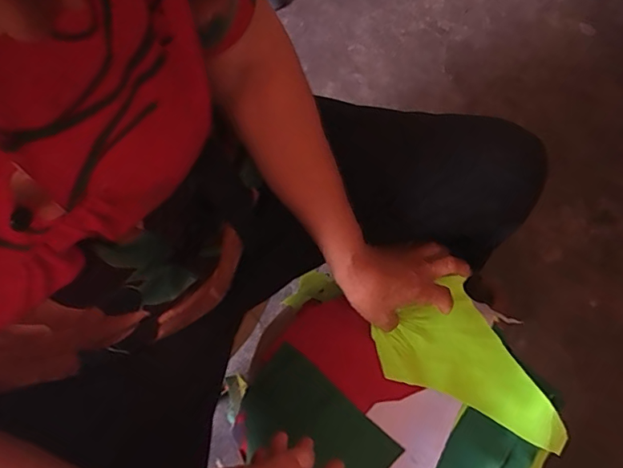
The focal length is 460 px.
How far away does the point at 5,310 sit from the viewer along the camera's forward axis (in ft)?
0.887

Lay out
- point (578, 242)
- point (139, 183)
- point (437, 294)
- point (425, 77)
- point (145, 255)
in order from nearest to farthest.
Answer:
point (139, 183) → point (145, 255) → point (437, 294) → point (578, 242) → point (425, 77)

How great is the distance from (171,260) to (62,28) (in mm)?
181

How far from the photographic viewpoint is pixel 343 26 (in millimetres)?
1042

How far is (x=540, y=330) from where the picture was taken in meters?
0.846

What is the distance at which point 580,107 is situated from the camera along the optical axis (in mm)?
967

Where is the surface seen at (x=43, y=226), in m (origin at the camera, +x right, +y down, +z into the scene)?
(-0.140, -0.005, 0.255)

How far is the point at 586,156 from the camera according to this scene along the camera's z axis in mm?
953

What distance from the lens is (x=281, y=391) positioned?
0.517 metres

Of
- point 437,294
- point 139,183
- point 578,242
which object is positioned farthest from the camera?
point 578,242

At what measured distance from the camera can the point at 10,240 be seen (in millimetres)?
245

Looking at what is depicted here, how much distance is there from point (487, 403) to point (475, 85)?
723 millimetres

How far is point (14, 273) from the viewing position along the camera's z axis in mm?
259

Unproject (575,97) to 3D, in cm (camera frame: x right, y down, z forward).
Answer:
(59.1, -30.5, 97.3)

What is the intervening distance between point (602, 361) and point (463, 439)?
0.505m

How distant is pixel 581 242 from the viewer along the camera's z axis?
35.01 inches

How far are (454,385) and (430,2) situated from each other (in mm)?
911

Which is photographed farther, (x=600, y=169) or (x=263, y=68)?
(x=600, y=169)

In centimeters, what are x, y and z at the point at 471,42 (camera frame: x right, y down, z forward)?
(37.4, -44.9, 102.5)

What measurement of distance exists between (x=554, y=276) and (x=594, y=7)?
685mm

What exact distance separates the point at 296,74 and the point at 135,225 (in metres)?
0.165

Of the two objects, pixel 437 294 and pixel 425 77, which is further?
pixel 425 77

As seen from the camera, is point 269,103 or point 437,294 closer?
point 269,103
